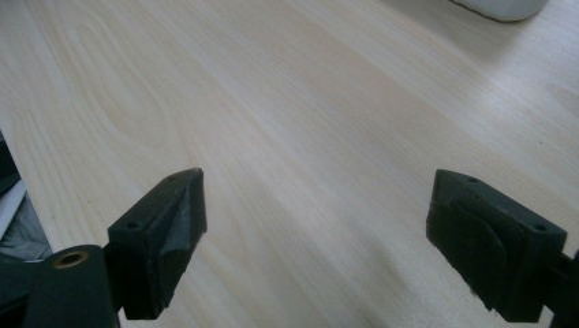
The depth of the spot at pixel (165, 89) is 17.5 centimeters.
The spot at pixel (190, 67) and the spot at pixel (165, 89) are 2.1 centimeters apart.
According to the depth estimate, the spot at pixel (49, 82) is 17.8 centimeters from the camera.
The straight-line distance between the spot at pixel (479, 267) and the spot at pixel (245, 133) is 12.0 centimeters.
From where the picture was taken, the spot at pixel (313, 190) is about 14.4 centimeters away.
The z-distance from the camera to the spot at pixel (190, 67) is 18.3 centimeters.
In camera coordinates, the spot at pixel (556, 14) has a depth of 20.5 centimeters.
